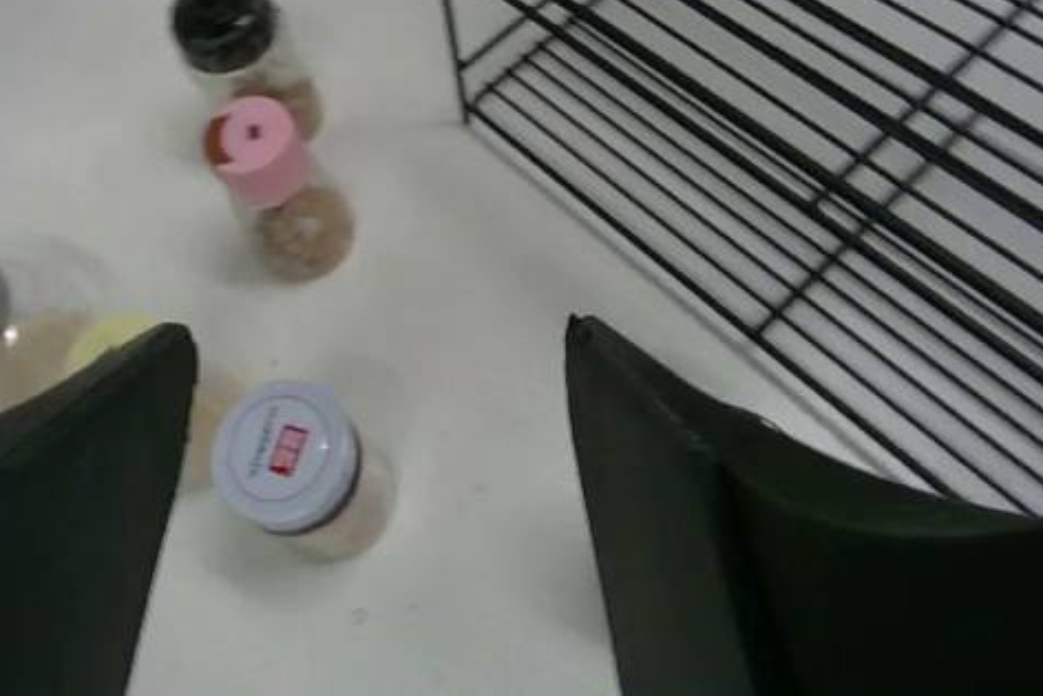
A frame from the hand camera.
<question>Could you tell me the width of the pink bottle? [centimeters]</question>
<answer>4.8 cm.</answer>
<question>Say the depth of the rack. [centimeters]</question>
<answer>54.0 cm.</answer>
